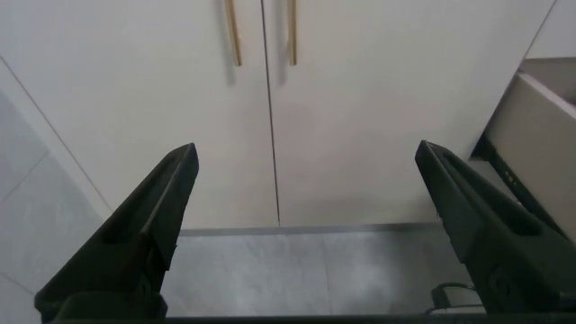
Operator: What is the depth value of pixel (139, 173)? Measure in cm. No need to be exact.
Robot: Approx. 59 centimeters
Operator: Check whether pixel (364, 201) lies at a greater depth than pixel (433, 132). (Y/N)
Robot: Y
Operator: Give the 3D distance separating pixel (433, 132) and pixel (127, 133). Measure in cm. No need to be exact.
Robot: Approx. 56 centimeters
